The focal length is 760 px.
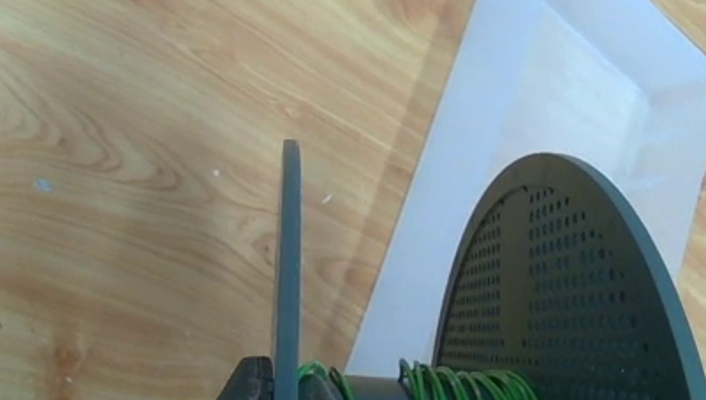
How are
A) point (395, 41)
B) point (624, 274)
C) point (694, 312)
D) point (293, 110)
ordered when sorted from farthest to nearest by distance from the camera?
point (694, 312), point (395, 41), point (293, 110), point (624, 274)

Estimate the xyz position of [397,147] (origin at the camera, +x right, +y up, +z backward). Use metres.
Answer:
(0.023, 0.028, -0.436)

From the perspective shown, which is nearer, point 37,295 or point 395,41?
point 37,295

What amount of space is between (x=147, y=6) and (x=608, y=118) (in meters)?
0.328

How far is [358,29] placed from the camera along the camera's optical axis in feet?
1.408

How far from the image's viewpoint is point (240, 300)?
37.0cm

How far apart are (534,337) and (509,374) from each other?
0.010 meters

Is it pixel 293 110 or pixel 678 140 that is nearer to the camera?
pixel 293 110

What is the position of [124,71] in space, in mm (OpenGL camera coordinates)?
(-105, 58, -349)

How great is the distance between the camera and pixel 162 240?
35.0 cm

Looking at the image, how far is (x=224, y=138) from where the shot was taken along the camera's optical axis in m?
0.375

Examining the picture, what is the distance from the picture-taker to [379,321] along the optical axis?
0.414m

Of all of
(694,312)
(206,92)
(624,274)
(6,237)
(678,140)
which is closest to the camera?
(624,274)

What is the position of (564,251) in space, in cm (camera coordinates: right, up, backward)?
(4.6, -1.2, -17.3)

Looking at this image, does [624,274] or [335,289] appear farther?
[335,289]

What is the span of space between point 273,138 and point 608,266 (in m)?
0.257

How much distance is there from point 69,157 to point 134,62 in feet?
0.180

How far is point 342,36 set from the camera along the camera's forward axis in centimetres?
42.2

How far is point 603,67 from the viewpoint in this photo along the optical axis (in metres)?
0.544

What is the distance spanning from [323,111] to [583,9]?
0.203 m

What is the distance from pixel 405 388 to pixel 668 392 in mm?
64

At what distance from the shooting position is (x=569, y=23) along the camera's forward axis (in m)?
0.524

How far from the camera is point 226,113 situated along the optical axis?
1.237 feet
